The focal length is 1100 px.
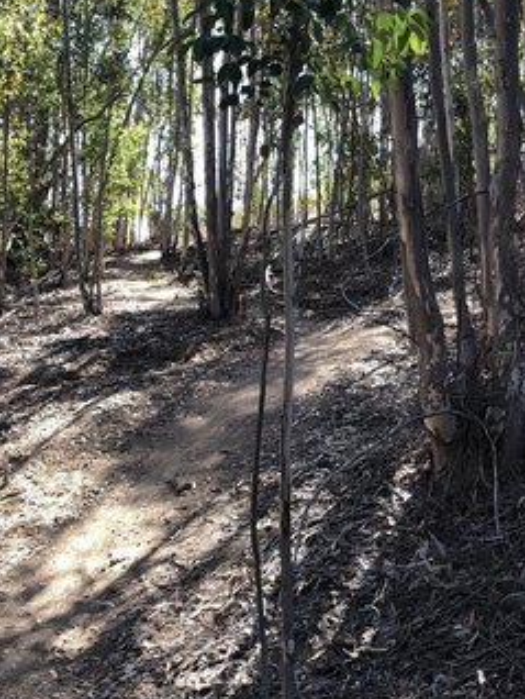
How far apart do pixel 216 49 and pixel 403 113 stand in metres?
1.61

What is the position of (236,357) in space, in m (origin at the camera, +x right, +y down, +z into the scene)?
(-0.22, 0.06, 9.21)

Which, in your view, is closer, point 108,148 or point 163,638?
point 163,638

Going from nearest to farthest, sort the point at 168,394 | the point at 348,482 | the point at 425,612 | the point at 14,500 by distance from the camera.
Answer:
the point at 425,612
the point at 348,482
the point at 14,500
the point at 168,394

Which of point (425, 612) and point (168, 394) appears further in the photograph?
point (168, 394)

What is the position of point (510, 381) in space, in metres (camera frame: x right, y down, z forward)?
(1.07, 0.14, 4.73)

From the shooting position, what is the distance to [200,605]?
4.87m

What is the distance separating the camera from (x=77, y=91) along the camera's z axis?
13090 millimetres

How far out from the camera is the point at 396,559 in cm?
456

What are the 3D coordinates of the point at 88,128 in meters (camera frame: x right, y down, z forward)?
(-2.24, -2.85, 14.12)

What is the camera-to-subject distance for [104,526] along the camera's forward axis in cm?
616

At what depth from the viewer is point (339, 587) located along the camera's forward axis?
178 inches

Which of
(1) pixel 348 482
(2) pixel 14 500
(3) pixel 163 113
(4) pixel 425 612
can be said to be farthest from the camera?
(3) pixel 163 113

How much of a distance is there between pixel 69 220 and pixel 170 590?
1264 centimetres

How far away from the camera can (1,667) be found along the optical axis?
4776 mm

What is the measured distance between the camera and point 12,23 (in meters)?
12.1

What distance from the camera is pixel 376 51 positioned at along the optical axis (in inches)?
109

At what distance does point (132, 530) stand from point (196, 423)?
166cm

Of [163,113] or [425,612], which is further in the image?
[163,113]

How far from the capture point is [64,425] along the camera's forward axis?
790cm

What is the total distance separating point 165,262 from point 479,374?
15.9 meters

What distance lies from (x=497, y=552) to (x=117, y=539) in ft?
7.77

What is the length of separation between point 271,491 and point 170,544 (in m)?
0.62
